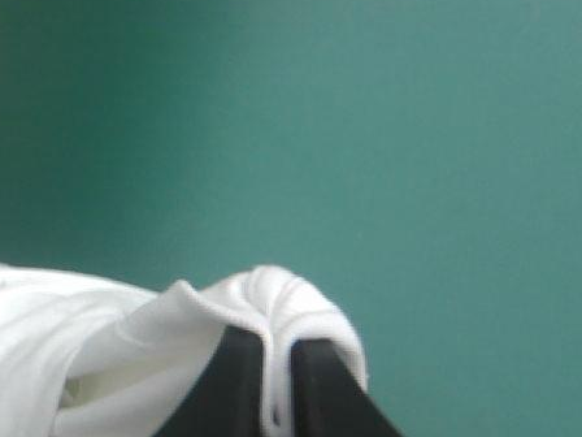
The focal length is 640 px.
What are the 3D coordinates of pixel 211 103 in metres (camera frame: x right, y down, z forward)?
(-0.056, -0.080, 0.445)

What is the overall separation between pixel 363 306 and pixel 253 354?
30.7 cm

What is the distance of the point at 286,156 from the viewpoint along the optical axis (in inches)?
17.12

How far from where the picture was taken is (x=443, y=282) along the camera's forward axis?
0.41 m

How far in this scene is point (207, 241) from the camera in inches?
16.20

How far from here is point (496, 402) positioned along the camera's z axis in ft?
1.28

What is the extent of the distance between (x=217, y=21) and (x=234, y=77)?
0.158 ft

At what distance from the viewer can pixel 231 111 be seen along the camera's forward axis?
0.44 metres

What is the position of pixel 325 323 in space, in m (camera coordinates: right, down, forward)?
(0.006, 0.019, 0.117)

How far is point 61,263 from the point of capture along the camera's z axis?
40.1 cm

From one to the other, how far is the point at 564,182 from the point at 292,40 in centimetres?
21.1

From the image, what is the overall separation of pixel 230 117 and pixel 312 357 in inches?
13.95

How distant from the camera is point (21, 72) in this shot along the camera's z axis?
44.3 centimetres

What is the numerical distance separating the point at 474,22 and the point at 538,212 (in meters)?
0.15

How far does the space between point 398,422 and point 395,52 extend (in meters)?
0.25

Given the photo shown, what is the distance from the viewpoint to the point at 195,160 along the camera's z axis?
430 millimetres

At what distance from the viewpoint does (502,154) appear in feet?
1.46

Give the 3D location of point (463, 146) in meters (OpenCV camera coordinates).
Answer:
(0.118, -0.050, 0.444)
